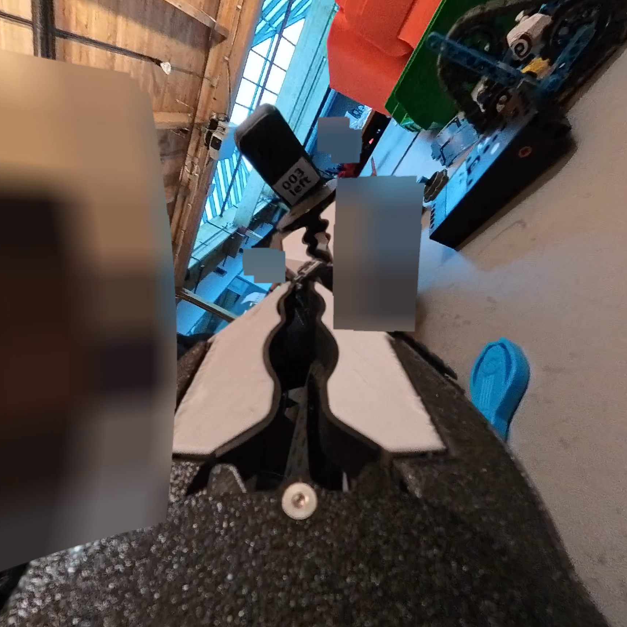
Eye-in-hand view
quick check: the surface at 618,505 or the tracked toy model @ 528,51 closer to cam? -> The surface at 618,505 is closest.
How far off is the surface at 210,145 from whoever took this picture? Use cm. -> Depth: 452.5 cm.
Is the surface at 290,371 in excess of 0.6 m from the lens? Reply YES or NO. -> NO.
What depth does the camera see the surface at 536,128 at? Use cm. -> Depth: 18.5 cm.
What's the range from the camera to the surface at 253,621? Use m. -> 0.039 m, roughly.
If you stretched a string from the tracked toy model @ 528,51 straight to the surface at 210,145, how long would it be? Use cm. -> About 520.8 cm apart.
